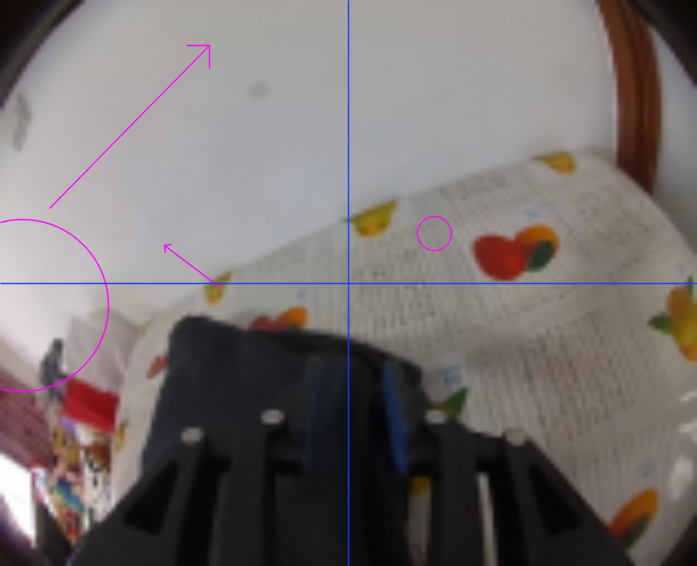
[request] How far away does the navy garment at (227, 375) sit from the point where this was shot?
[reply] Approx. 20.3 centimeters.
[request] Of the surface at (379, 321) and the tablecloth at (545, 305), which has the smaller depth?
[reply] The tablecloth at (545, 305).
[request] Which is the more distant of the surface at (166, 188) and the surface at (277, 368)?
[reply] The surface at (166, 188).
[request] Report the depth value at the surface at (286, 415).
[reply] Approx. 8.0 centimeters.
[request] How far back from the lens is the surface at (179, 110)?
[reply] Approx. 19.2 centimeters.
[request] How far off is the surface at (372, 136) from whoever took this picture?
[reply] Approx. 24.8 centimeters.
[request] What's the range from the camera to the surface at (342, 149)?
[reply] Approx. 25.8 centimeters.
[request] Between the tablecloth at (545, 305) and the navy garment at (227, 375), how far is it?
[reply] Approx. 26.1 centimeters.
